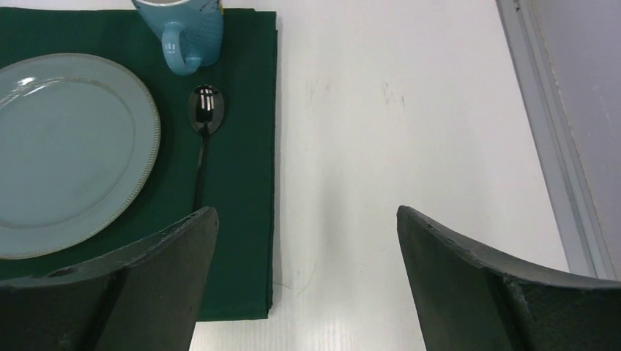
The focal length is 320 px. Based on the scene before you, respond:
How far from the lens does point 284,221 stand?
321 millimetres

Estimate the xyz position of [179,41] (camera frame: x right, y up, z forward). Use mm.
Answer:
(-116, 121, 282)

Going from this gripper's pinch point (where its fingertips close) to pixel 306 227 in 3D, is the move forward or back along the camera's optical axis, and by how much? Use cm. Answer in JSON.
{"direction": "forward", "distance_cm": 17.0}

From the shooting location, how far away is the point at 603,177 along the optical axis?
1.215ft

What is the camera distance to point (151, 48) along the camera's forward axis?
0.378m

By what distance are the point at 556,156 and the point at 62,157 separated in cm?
55.1

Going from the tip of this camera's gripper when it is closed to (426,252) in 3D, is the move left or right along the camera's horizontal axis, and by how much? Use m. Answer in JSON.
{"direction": "right", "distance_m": 0.044}

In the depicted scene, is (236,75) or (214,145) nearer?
(214,145)

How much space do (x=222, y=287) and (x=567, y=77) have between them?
19.82 inches

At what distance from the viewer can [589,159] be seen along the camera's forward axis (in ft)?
1.247

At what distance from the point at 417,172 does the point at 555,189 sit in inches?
6.52

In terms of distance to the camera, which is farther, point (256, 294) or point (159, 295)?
point (256, 294)

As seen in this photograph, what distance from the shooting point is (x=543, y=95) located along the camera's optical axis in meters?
0.404

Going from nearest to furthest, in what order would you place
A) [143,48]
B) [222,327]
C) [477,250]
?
[477,250], [222,327], [143,48]

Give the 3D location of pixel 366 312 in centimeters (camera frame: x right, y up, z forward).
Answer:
(5.4, -12.7, 29.5)

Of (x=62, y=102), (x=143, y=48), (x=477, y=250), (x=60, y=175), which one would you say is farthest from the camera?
(x=143, y=48)

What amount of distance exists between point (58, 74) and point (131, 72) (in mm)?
82

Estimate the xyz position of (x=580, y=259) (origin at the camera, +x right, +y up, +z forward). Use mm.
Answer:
(292, -90, 337)

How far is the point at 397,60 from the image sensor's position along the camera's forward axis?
0.396 m

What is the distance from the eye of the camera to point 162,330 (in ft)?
0.309

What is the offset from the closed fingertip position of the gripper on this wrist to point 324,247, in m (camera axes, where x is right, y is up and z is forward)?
(0.017, -0.053, 0.164)

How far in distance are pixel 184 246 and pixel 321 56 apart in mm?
337

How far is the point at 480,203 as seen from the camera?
1.102ft

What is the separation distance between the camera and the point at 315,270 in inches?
12.03

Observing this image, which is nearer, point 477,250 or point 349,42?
point 477,250

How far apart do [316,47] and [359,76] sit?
2.63 inches

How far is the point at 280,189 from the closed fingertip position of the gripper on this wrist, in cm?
18.5
